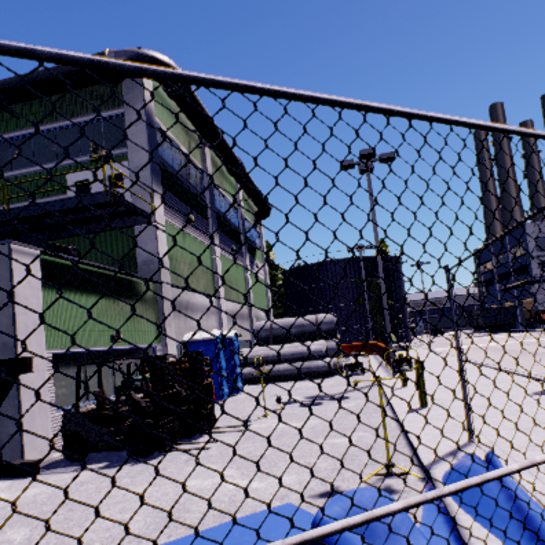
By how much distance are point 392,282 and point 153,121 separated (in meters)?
46.8

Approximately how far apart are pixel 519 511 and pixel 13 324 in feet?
32.5

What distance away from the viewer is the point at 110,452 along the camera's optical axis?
33.8 feet

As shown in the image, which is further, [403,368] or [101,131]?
[101,131]

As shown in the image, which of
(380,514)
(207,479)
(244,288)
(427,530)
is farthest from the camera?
(244,288)

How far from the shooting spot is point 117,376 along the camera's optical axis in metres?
14.0

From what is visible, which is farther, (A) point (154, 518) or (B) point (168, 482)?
(B) point (168, 482)

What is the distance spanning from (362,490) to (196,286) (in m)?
18.5

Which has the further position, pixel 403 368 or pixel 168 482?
pixel 168 482

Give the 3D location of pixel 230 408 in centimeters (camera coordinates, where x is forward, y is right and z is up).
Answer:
(1565, -153, -499)

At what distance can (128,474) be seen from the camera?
8155 mm

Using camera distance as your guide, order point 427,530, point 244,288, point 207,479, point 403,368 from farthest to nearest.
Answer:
1. point 244,288
2. point 207,479
3. point 403,368
4. point 427,530

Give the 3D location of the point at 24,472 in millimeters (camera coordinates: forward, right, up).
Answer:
(8768, -5170, -4189)

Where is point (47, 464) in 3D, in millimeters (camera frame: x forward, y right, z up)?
(9674, -5155, -4422)

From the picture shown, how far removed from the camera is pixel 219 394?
58.1 feet

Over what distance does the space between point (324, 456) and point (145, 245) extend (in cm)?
1260

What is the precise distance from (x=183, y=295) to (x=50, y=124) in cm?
949

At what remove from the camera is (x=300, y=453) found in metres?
8.38

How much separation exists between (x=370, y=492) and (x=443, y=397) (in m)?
8.79

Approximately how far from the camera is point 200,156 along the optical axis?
26466 mm

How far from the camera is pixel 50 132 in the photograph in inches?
786

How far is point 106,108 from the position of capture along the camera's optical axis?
19.5 metres

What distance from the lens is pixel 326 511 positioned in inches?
161
